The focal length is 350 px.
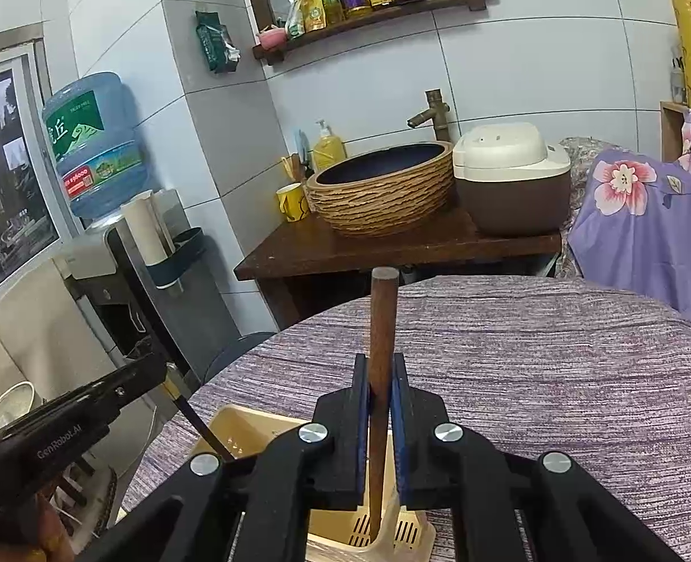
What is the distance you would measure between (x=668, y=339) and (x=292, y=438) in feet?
1.459

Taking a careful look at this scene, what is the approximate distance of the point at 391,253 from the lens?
2.376ft

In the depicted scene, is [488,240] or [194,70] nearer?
[488,240]

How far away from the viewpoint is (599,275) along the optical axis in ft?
1.754

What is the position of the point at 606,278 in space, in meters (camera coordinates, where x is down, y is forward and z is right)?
(-0.002, 0.523, 0.482)

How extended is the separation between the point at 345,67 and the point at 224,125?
0.416 metres

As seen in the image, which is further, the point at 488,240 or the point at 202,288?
the point at 202,288

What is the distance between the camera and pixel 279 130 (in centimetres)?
112.8

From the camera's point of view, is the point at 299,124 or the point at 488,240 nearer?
the point at 488,240

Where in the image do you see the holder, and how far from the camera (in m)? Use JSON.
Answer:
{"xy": [378, 553], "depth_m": 0.133}

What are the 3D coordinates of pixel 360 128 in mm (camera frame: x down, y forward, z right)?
(-488, 1054, 43)

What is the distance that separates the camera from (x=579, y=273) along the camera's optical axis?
1.918 ft

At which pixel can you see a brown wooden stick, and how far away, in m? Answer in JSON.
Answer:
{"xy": [380, 341], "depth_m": 0.100}

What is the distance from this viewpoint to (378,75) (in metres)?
0.941

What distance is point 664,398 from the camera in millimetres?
233

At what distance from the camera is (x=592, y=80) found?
713 millimetres

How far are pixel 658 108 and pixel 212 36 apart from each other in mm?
1344

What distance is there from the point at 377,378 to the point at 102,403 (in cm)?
12.0

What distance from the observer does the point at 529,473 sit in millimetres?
62
